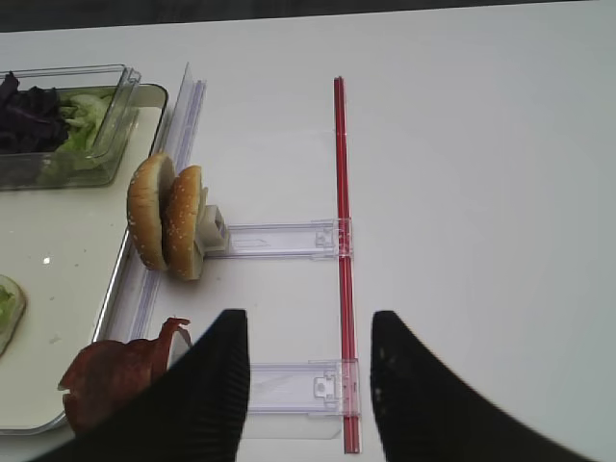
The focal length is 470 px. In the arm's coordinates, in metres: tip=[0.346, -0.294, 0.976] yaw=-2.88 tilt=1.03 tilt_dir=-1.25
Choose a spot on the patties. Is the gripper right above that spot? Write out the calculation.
Patties: pixel (110, 374)
Where the gripper would land: below the image
Offset right in the image ≈ -0.139 m
Offset up in the image ≈ 0.045 m
Image right, in the arm's axes = (cos(yaw), sin(yaw)) = (cos(-2.88), sin(-2.88)) = (-0.966, -0.259)
Image up, in the arm's axes = (-sin(yaw), cos(yaw)) = (0.259, -0.966)
Move = offset right × image right + offset up × image up = -0.139 × (-0.966, -0.259) + 0.045 × (0.259, -0.966) = (0.146, -0.007) m
Goal = tip + move = (0.346, -0.294) + (0.146, -0.007) = (0.492, -0.301) m
Length of the move = √(0.146² + (-0.007)²) = 0.146 m
Lined up (within 0.02 m)? 0.146 ≥ 0.02, so no
